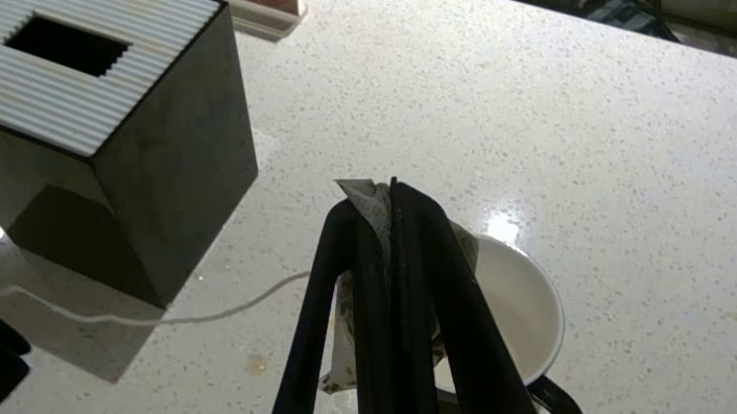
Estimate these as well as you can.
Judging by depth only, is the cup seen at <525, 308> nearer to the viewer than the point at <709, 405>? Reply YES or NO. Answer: YES
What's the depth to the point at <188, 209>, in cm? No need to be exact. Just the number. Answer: 43
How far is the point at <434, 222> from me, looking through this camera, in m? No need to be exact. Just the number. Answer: 0.12
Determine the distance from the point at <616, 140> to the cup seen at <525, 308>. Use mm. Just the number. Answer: 244
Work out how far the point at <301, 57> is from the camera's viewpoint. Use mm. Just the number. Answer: 603
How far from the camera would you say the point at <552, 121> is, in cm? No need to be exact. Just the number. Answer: 55
